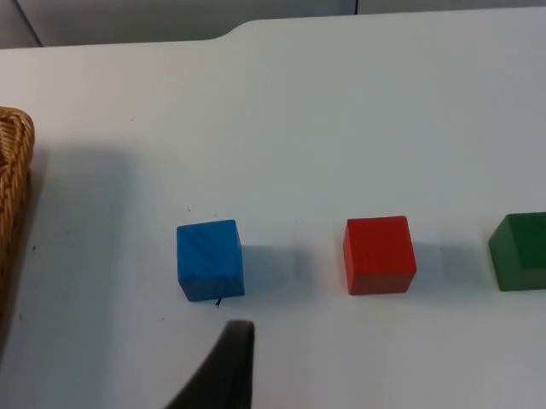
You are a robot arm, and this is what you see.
the red cube at (380, 253)_width: 6 centimeters
required jaw opening for the blue cube at (210, 261): 5 centimeters
viewer distance to the green cube at (520, 251): 39 centimeters
